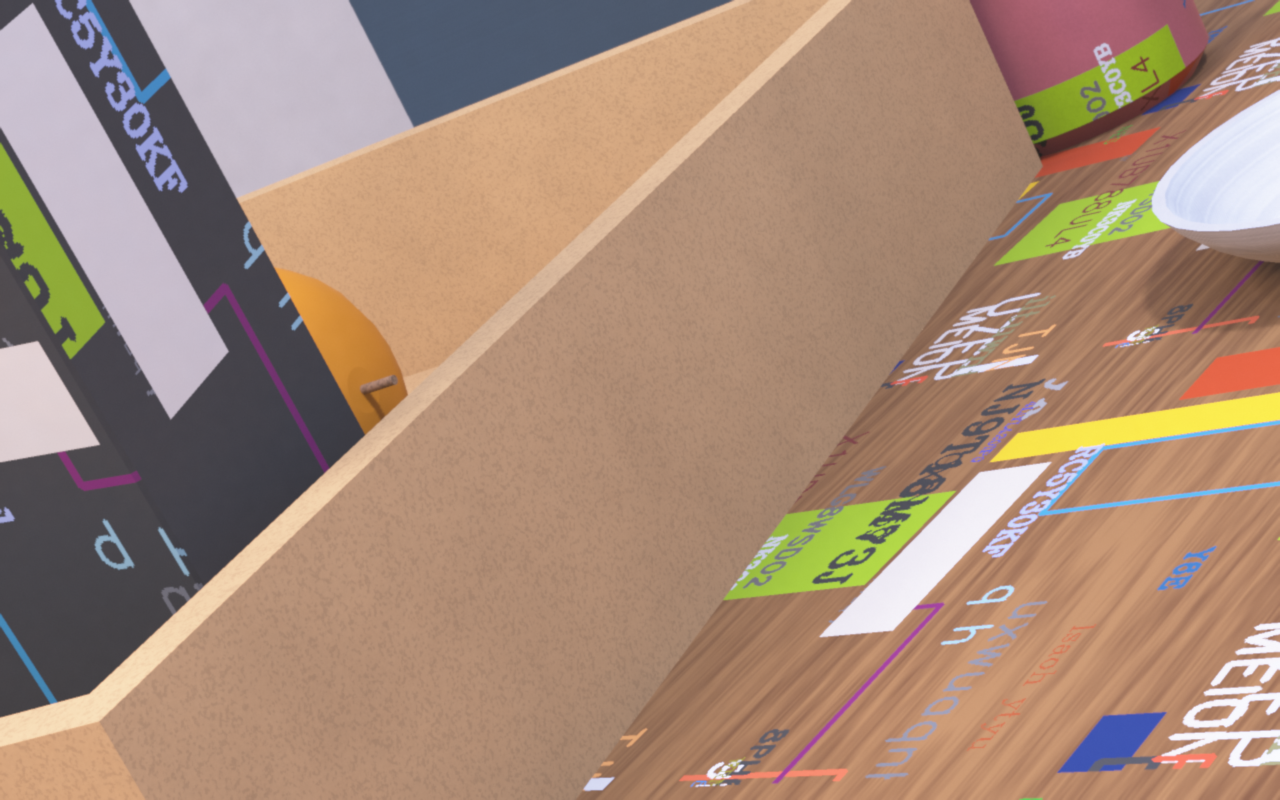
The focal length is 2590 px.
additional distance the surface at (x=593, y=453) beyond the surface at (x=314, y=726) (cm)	9
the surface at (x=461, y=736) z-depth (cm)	45
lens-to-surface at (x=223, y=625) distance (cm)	41
